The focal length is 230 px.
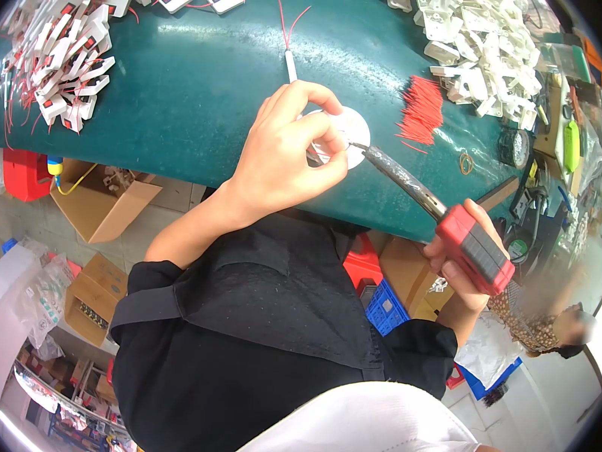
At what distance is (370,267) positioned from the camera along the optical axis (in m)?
0.844

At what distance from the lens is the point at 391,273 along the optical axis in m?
1.099

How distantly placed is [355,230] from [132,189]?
0.662m

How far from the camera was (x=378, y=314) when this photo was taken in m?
1.081

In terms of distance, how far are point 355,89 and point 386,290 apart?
1.032m

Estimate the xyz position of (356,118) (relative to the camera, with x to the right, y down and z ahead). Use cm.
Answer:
(5.6, -10.6, 20.8)

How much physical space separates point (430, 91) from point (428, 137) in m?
0.070

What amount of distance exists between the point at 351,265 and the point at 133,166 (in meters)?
0.773

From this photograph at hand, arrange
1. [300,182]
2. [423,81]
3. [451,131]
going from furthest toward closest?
1. [451,131]
2. [423,81]
3. [300,182]

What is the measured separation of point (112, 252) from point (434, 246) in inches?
55.94

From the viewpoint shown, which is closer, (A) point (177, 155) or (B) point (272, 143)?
(B) point (272, 143)

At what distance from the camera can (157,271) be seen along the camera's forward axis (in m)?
0.239

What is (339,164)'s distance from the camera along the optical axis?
19.3cm

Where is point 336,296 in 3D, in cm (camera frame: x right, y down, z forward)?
(4.4, 8.8, 27.6)

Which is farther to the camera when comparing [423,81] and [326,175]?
[423,81]

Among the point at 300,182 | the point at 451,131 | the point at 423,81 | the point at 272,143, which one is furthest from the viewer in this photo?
the point at 451,131

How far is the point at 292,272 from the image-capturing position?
0.290 meters

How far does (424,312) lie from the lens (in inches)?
31.02

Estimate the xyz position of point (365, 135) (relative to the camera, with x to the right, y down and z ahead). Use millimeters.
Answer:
(67, -92, 218)

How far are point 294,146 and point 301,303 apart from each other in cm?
16.2

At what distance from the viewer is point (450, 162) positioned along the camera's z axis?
315 millimetres

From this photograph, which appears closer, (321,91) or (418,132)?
(321,91)

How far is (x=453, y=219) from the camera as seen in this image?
0.146 meters
